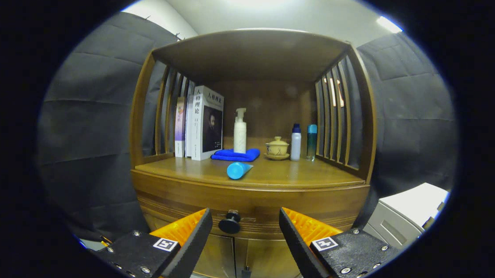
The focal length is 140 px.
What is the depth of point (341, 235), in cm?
6.4
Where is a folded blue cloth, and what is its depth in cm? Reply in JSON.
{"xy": [236, 154], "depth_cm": 44.9}
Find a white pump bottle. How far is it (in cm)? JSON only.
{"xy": [240, 130], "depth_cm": 49.1}
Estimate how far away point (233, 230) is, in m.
0.21
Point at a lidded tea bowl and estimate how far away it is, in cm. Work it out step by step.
Pixel: (277, 148)
Edge pixels: (266, 148), (287, 147)
Span in the image = √((287 − 266)² + (148 − 147)²) = 21 px
True span ≈ 7.0 cm
Distance from the camera = focal length × true span ÷ span in the image = 140 × 7.0 ÷ 21 = 46.7 cm
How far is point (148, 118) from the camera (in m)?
0.79
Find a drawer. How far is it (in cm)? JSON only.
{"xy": [250, 205], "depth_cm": 23.7}
